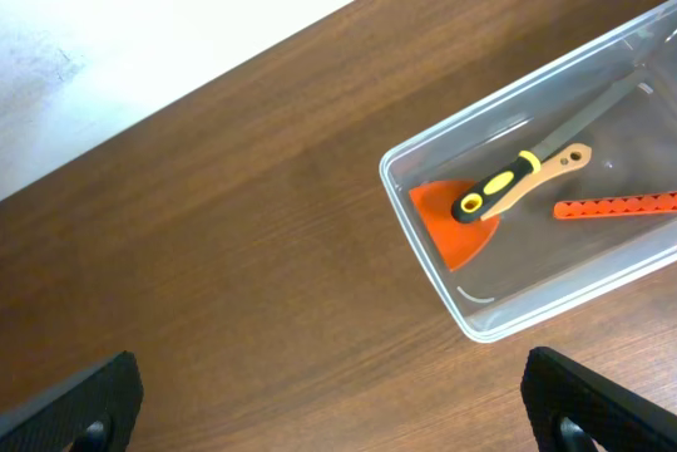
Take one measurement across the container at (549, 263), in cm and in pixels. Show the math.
Actual span ≈ 22.8 cm
Opposite edges: (544, 66), (648, 273)
Span in the image = √((648 - 544)² + (273 - 66)²) = 232 px
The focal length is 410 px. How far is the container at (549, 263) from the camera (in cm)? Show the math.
Distance from the camera = focal length · actual span / span in the image = 410 · 22.8 / 232 = 40.3 cm
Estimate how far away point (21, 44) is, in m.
0.386
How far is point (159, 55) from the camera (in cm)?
46.5
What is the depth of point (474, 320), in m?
0.425
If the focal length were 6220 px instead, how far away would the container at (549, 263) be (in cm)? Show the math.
Distance from the camera = focal length · actual span / span in the image = 6220 · 22.8 / 232 = 611.3 cm
